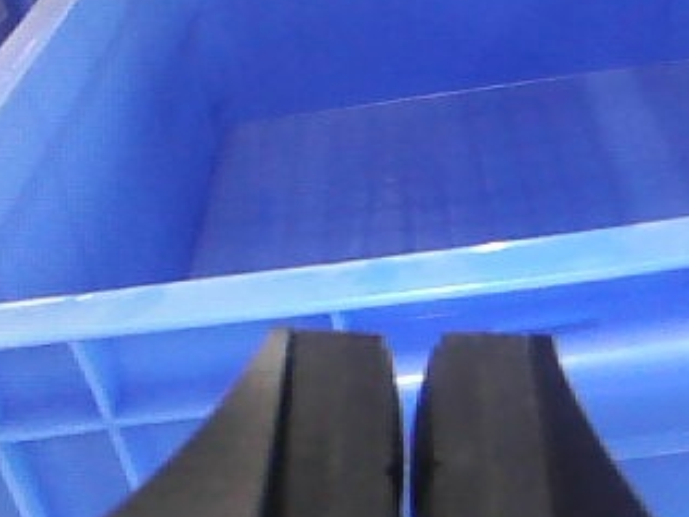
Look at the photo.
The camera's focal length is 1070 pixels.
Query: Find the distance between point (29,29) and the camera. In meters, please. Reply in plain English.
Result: The distance between the lens and point (29,29) is 0.386 meters.
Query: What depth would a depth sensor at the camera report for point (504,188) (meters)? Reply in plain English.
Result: The scene depth at point (504,188) is 0.538 meters.
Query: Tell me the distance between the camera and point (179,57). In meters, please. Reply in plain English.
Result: Point (179,57) appears at a camera distance of 0.558 meters.
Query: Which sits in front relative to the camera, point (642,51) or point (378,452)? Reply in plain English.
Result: The nearer to the camera, of point (642,51) and point (378,452), is point (378,452).
